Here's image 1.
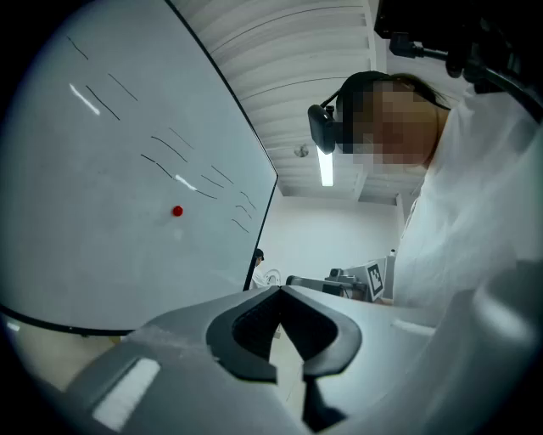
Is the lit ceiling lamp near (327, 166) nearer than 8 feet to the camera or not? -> Yep
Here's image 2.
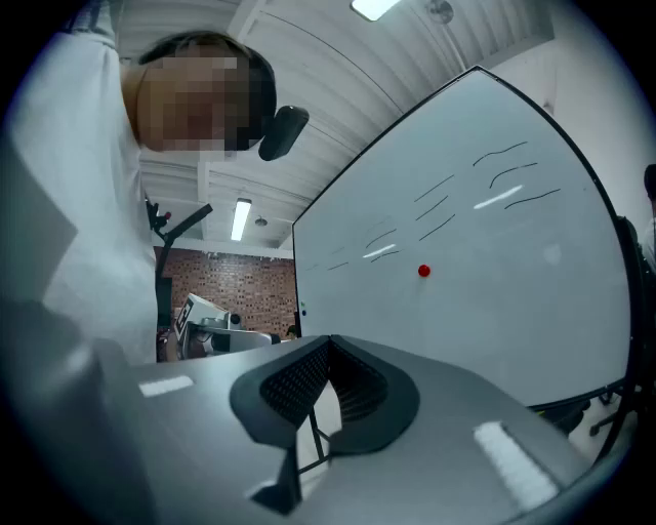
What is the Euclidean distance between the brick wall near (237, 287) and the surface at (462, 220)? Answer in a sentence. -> A string stretched from the brick wall near (237, 287) to the surface at (462, 220) would measure 11.9 feet.
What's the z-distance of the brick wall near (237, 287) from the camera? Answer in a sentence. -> From where the picture was taken, the brick wall near (237, 287) is about 9.9 feet away.
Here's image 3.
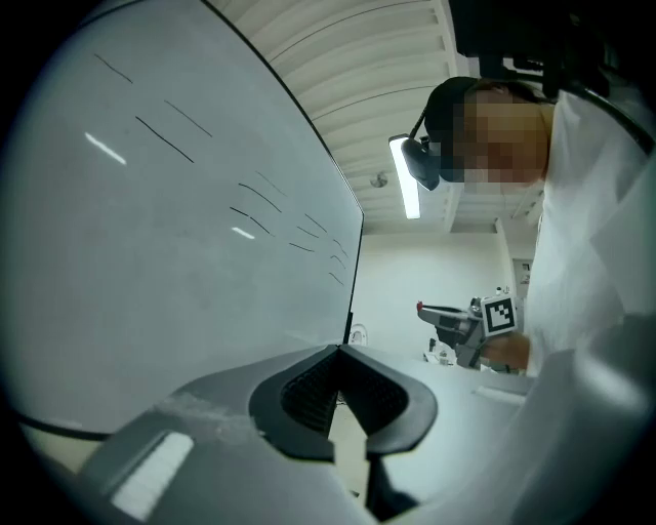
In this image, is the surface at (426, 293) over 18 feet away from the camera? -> Nope
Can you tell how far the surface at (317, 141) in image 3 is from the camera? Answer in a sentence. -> The image puts the surface at (317, 141) in image 3 at a depth of 1.6 feet.
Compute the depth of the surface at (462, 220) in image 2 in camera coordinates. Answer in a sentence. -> The image puts the surface at (462, 220) in image 2 at a depth of 0.9 feet.
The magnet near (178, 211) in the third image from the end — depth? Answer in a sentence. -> The magnet near (178, 211) in the third image from the end appears at a camera distance of 1.0 feet.
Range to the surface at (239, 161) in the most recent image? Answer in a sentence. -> The surface at (239, 161) in the most recent image lies at roughly 0.8 feet from the camera.
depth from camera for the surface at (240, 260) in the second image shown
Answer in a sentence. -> The camera is separated from the surface at (240, 260) in the second image shown by 10.6 feet.
